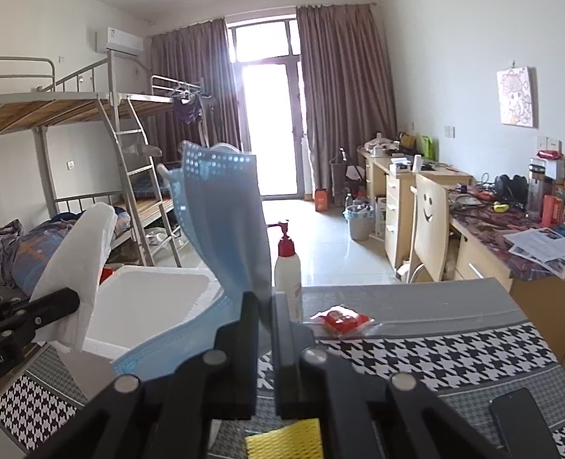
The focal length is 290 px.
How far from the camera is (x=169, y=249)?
8.658 feet

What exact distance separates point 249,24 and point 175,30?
108.2 centimetres

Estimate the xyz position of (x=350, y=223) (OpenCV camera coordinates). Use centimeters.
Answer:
(63.2, -5.5, 261.1)

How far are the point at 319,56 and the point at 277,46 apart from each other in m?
0.618

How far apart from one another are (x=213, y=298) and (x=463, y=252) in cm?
90.9

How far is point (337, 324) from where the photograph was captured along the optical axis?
44.9 cm

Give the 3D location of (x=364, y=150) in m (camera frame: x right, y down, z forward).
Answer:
(0.923, -0.878, 3.043)

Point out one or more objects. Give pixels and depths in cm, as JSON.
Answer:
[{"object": "white foam box", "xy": [150, 301], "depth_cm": 36.5}, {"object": "blue face mask", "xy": [221, 207], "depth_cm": 9.8}, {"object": "houndstooth table cover", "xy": [474, 357], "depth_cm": 34.2}]

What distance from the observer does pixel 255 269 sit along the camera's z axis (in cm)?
10.9

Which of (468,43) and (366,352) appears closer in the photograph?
(366,352)

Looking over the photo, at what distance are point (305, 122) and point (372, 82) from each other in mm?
1057

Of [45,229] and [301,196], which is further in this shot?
[301,196]

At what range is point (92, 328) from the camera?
0.916ft

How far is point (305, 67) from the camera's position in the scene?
3.267m

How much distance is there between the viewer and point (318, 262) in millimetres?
2316

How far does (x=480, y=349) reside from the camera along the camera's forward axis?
35.4 cm

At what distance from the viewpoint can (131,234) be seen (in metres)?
1.960
